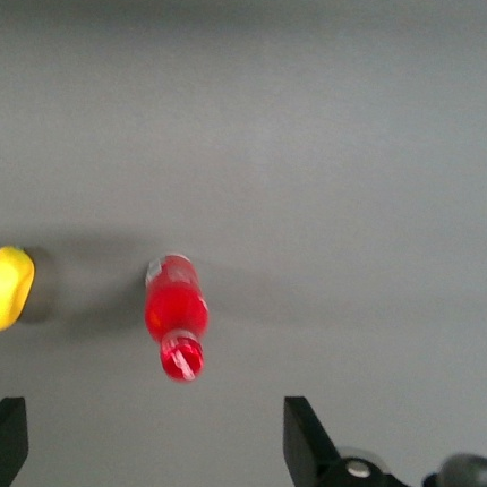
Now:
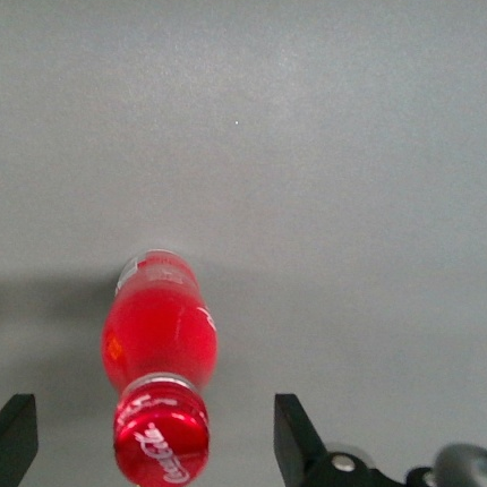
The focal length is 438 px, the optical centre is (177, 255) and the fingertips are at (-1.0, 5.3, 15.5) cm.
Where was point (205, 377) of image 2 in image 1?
[201, 335]
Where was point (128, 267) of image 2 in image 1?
[154, 265]
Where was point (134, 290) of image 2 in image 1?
[162, 287]
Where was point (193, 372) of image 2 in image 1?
[196, 331]
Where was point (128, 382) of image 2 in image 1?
[164, 336]
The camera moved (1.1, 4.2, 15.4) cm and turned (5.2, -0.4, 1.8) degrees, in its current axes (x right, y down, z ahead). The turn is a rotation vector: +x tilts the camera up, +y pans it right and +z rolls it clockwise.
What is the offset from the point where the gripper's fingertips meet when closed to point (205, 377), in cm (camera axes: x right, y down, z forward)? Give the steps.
In image 1: (201, 335)
Lens distortion: small
With the camera's turn undone = (201, 335) rotated by (-5.2, 0.4, -1.8) degrees = (208, 376)
Disparity in x = 208 − 205 = 3 px, too small to triangulate
Estimated depth ≈ 16.3 cm
Right of the camera = (x − centre x) × depth ÷ focal length = (205 − 177) × 16.3 ÷ 438 = 1.0 cm
Down from the camera = (y − centre y) × depth ÷ focal length = (377 − 255) × 16.3 ÷ 438 = 4.5 cm
Offset = (right, down, depth) − fingertips = (1.0, 4.5, 16.3) − (-1.0, 5.3, 15.5) = (2.0, -0.8, 0.8) cm
Between the fingers? maybe
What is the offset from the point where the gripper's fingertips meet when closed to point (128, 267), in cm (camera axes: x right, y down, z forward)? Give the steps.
In image 1: (154, 265)
Lens distortion: small
With the camera's turn undone = (154, 265) rotated by (-5.2, 0.4, -1.8) degrees = (158, 306)
Disparity in y = 306 − 267 = 39 px
Pixels from centre = 306 − 255 = 51 px
Depth = (focal length × move down − pixels from centre × move ahead) ÷ disparity = (438 × 4.2 − 51 × 15.4) ÷ 39 = (1839.6 − 785.4) ÷ 39 = 1054.2 ÷ 39 = 27.0 cm
Right of the camera = (x − centre x) × depth ÷ focal length = (128 − 177) × 27.0 ÷ 438 = -3.0 cm
Down from the camera = (y − centre y) × depth ÷ focal length = (267 − 255) × 27.0 ÷ 438 = 0.7 cm
Offset = (right, down, depth) − fingertips = (-3.0, 0.7, 27.0) − (-1.0, 5.3, 15.5) = (-2.0, -4.6, 11.5) cm
Between the fingers? no
